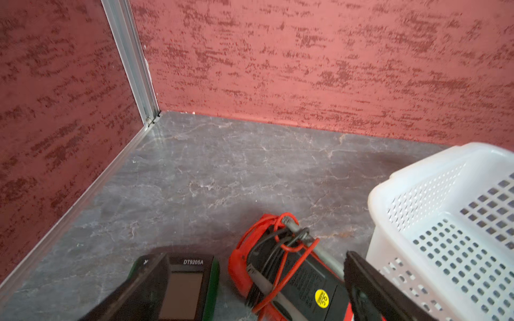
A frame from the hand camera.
Gust hitting the white perforated basket at (445, 222) on its outward-facing side: would it move right or left in the photo?

left

If the white perforated basket at (445, 222) were pushed a little toward the left edge of the frame, would it get farther from the centre?

no

